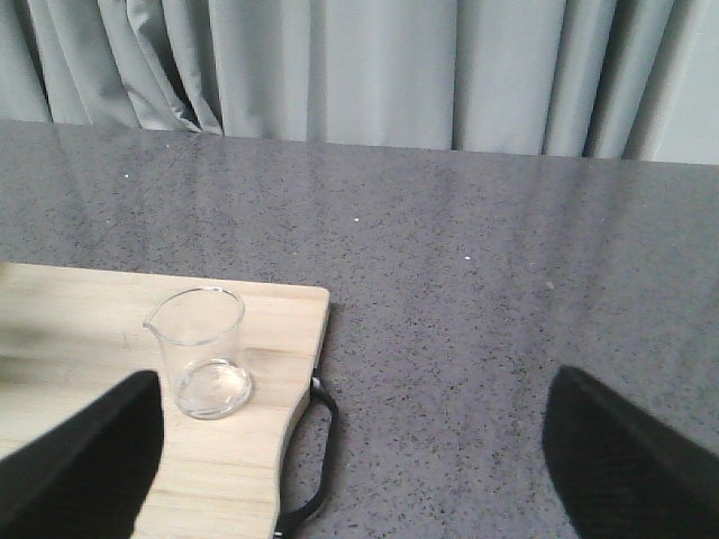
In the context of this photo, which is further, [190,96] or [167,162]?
[190,96]

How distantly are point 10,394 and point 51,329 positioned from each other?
0.187ft

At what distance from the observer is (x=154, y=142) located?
0.69 metres

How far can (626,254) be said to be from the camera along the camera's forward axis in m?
0.50

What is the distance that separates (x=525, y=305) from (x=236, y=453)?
24.8cm

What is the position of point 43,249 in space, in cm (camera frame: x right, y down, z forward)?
(-27.7, -0.7, 48.0)

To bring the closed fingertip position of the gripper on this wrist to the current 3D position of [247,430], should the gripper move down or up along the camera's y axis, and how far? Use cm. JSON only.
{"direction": "down", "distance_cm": 6.4}

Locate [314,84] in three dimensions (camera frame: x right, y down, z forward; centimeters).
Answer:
(-6.2, -21.6, 69.0)

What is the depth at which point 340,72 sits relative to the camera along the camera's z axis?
2.214ft

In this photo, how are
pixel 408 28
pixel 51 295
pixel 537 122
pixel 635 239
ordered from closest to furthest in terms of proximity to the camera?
pixel 51 295
pixel 635 239
pixel 408 28
pixel 537 122

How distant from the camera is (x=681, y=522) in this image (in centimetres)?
6.6

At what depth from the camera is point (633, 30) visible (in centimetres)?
60.9

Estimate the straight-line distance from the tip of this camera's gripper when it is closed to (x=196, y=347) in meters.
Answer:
0.19

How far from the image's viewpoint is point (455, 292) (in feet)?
1.46

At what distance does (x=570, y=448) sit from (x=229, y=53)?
0.65 metres

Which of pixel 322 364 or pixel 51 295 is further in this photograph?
pixel 51 295

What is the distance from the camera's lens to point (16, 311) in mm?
386

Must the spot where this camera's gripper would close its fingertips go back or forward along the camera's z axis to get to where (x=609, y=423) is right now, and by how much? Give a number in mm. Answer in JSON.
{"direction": "back", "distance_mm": 29}

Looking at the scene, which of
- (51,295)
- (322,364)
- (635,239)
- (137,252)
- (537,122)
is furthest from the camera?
(537,122)

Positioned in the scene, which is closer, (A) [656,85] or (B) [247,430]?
(B) [247,430]

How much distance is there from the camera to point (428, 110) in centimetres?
66.8

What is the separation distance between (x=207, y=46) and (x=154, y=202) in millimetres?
219

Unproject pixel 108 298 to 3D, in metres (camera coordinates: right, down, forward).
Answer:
(-0.184, 0.029, 0.400)

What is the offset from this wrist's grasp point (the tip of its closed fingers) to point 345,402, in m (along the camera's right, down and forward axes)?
(-0.012, 0.060, 0.229)

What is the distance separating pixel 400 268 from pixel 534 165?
0.913ft

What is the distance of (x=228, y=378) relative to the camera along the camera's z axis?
326 mm

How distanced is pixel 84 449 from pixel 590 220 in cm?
54.2
